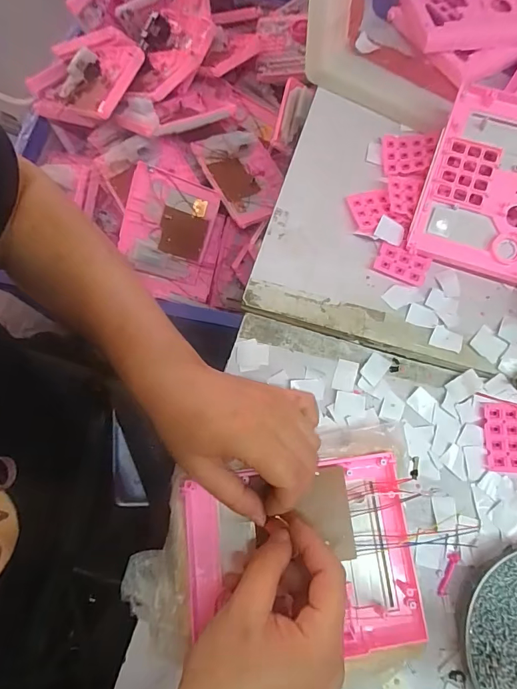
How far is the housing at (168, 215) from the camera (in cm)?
66.8
